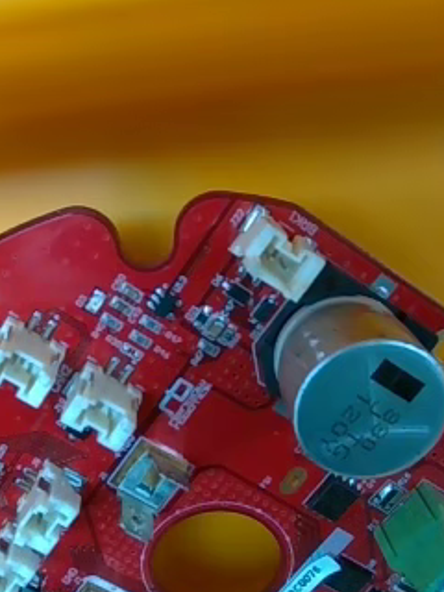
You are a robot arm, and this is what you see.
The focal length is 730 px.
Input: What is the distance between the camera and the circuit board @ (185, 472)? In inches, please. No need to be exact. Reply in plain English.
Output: The distance between the lens and the circuit board @ (185, 472) is 4 in.
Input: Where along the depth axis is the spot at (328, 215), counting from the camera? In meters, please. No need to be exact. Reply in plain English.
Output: From the lens, the spot at (328, 215) is about 0.10 m away.
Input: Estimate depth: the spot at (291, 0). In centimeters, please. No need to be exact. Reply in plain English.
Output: The range from the camera to the spot at (291, 0) is 10 cm.
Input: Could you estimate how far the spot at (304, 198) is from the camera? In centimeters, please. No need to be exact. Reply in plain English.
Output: The spot at (304, 198) appears at a camera distance of 10 cm.
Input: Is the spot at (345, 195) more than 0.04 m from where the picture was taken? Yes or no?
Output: Yes.
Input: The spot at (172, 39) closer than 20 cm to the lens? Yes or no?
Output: Yes.
